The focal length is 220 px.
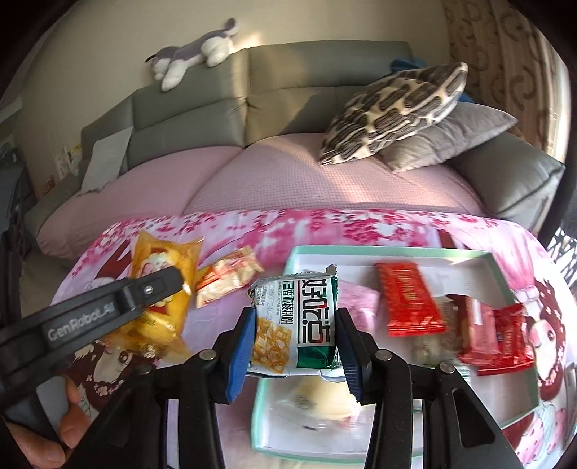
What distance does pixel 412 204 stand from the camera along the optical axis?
0.380 meters

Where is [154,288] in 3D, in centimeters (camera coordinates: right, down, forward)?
(-8.3, 2.0, 11.4)

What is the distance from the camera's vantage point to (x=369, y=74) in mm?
666

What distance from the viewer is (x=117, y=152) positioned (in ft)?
2.852

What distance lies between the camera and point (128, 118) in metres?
0.890

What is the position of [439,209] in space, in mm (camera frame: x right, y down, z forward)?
(295, -90, 368)

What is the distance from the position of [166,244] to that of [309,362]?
130 millimetres

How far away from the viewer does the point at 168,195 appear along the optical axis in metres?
0.555

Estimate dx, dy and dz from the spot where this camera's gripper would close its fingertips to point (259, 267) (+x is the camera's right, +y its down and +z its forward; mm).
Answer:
(-42, -21, 145)

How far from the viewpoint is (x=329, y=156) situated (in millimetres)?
472

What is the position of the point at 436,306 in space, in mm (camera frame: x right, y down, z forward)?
(144, 52, 185)

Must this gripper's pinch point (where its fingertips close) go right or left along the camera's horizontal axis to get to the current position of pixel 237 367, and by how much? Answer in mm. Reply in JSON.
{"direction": "left", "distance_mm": 22}

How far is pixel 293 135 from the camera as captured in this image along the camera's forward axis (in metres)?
0.760

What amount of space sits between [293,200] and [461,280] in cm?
32.5

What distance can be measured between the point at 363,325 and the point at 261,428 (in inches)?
5.13

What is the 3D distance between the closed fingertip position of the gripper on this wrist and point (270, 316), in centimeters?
1.8

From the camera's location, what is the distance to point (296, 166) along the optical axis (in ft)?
1.623

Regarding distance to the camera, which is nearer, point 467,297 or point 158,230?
point 467,297

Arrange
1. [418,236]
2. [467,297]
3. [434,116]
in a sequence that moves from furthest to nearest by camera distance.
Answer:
[434,116]
[418,236]
[467,297]

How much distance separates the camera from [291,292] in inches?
4.92

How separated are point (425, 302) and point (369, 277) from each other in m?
0.082

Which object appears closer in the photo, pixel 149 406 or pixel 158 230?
pixel 149 406

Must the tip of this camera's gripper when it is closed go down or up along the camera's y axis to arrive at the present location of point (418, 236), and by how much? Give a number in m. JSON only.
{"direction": "up", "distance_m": 0.064}

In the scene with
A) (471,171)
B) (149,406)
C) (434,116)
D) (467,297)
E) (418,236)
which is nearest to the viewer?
(149,406)

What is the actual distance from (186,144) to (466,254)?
109.2cm

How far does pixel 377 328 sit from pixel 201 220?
350 mm
